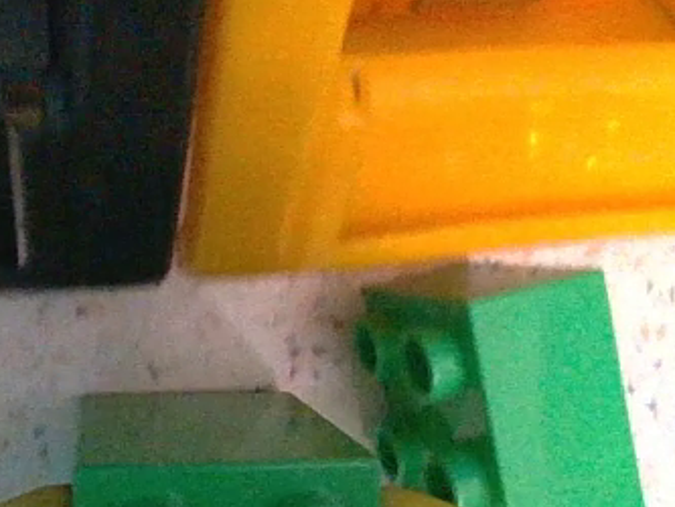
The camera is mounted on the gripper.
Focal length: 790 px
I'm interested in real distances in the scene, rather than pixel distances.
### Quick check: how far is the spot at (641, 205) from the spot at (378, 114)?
I'd say 0.041 m.

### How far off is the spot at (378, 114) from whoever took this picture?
The camera is 0.075 m from the spot at (378, 114).

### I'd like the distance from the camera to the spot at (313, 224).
Depth: 0.082 m.

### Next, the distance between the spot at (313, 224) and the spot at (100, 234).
Around 0.022 m.

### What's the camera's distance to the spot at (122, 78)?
The camera is 0.061 m from the spot at (122, 78).

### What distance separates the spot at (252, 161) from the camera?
Around 0.071 m.

